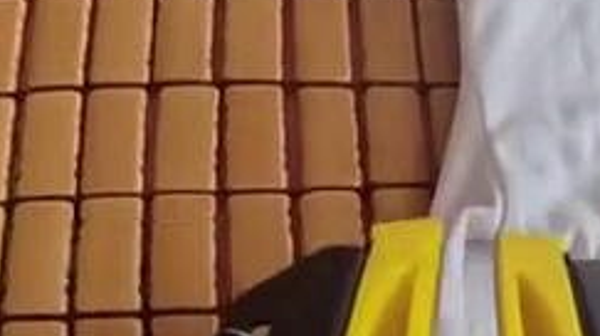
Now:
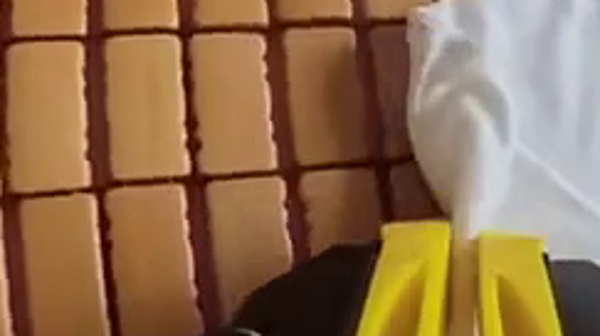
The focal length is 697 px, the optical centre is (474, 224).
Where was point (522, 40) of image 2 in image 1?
out of view
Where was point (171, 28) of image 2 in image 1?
out of view
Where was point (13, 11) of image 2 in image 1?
out of view
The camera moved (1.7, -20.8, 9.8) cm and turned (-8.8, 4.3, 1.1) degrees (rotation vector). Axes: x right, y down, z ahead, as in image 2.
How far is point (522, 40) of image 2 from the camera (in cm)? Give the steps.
Same point in image 1: out of view, so can't triangulate
Depth by eye: about 21.5 cm
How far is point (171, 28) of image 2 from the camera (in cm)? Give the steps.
Same point in image 1: out of view, so can't triangulate
Depth by eye: about 17.8 cm
